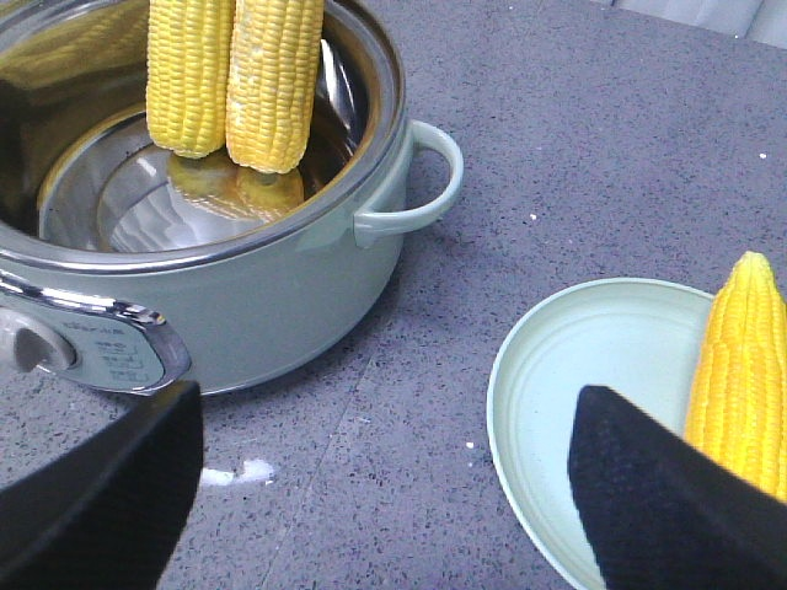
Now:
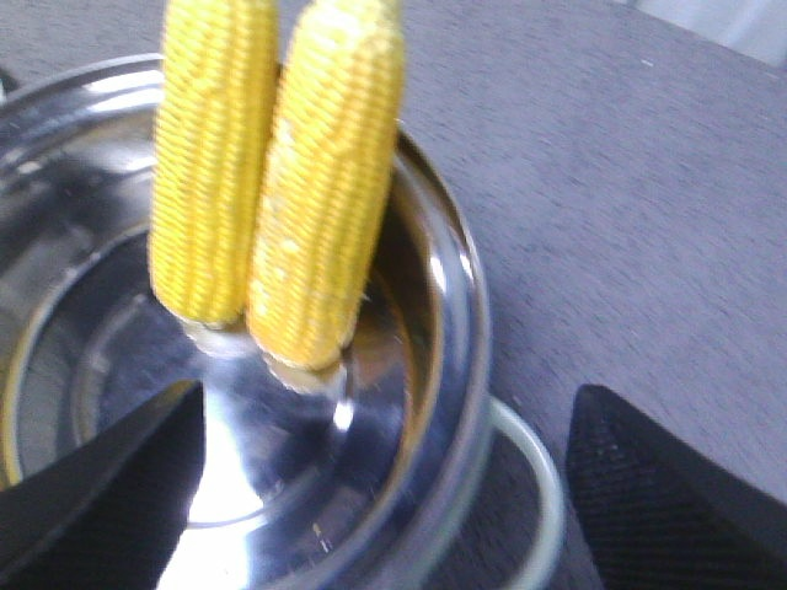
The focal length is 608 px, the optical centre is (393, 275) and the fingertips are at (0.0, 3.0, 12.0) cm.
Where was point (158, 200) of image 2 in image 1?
[154, 40]
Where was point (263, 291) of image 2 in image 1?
[239, 104]
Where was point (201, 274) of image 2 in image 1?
[190, 100]
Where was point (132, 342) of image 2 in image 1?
[133, 188]
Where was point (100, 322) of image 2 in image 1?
[105, 175]
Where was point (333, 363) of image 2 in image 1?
[294, 168]
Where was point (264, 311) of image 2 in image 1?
[241, 121]
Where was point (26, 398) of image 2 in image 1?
[50, 228]
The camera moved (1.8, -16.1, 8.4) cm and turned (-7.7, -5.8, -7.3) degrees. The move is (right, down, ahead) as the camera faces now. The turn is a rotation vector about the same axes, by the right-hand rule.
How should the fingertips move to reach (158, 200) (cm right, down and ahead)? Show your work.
Same point in image 1: (154, 40)
Lens distortion: small
With the camera's turn undone = (154, 40) rotated by (7.7, 5.8, 7.3) degrees = (247, -76)
Parallax in y = -76 - 200 = -276 px
Pixels from centre = -76 - 275 = -351 px
Depth = (focal length · move down - pixels from centre · move ahead) / parallax = (608 · (-16.1) - (-351) · 8.4) / (-276) = (-9788.8 - (-2948.4)) / (-276) = -6840.4 / (-276) = 24.8 cm
Right of the camera = (x - centre x) · depth / focal length = (158 - 393) · 24.8 / 608 = -9.6 cm
Down from the camera = (y - centre y) · depth / focal length = (200 - 275) · 24.8 / 608 = -3.1 cm
Offset = (right, down, depth) - fingertips = (-9.6, -3.1, 24.8) - (0.0, 3.0, 12.0) = (-9.6, -6.1, 12.8) cm
Between the fingers? no
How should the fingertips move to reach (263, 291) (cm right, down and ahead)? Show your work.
Same point in image 1: (239, 104)
Lens distortion: small
With the camera's turn undone = (239, 104) rotated by (7.7, 5.8, 7.3) degrees = (326, 1)
Parallax in y = 1 - 291 = -290 px
Pixels from centre = 1 - 275 = -274 px
Depth = (focal length · move down - pixels from centre · move ahead) / parallax = (608 · (-16.1) - (-274) · 8.4) / (-290) = (-9788.8 - (-2301.6)) / (-290) = -7487.2 / (-290) = 25.8 cm
Right of the camera = (x - centre x) · depth / focal length = (263 - 393) · 25.8 / 608 = -5.5 cm
Down from the camera = (y - centre y) · depth / focal length = (291 - 275) · 25.8 / 608 = 0.7 cm
Offset = (right, down, depth) - fingertips = (-5.5, 0.7, 25.8) - (0.0, 3.0, 12.0) = (-5.5, -2.3, 13.8) cm
Between the fingers? no
